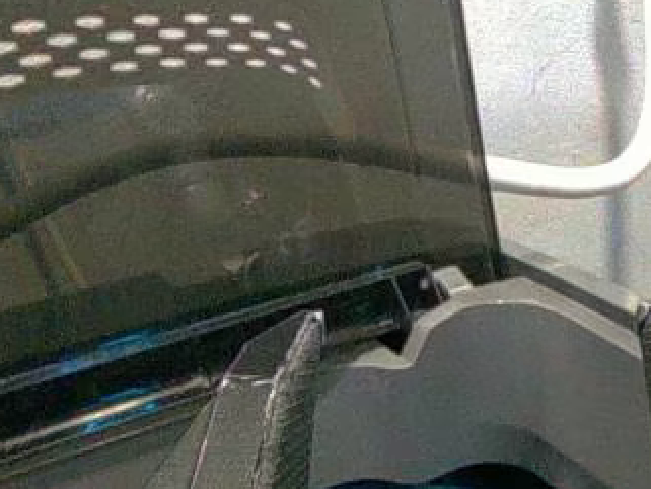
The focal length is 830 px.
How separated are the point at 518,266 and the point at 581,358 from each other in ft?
0.23

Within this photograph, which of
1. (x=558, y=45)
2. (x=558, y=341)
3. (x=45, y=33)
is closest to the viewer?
(x=45, y=33)

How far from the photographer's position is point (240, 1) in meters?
0.35

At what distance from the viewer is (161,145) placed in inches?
14.04

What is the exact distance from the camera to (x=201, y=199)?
370 millimetres

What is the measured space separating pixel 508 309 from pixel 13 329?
221 millimetres

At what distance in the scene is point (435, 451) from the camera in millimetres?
411

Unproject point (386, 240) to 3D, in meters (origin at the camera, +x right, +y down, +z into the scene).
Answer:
(0.030, -0.002, 0.410)

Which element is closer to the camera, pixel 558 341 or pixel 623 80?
pixel 558 341

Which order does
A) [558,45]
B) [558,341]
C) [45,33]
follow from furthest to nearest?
[558,45], [558,341], [45,33]

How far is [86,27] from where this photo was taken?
0.33 m

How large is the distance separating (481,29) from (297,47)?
288 millimetres

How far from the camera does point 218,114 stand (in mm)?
363

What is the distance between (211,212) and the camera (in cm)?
37.3

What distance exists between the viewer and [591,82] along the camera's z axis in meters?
0.66

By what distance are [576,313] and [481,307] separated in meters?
0.04

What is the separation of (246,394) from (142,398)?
0.967ft

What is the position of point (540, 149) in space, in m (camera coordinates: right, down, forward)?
(0.174, -0.077, 0.660)

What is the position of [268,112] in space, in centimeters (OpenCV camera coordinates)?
(-2.5, -5.9, 37.1)

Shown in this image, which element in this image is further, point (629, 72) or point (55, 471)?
point (629, 72)

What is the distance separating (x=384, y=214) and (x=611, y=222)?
0.37m

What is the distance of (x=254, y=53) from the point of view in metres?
0.36

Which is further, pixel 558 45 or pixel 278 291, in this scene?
pixel 558 45
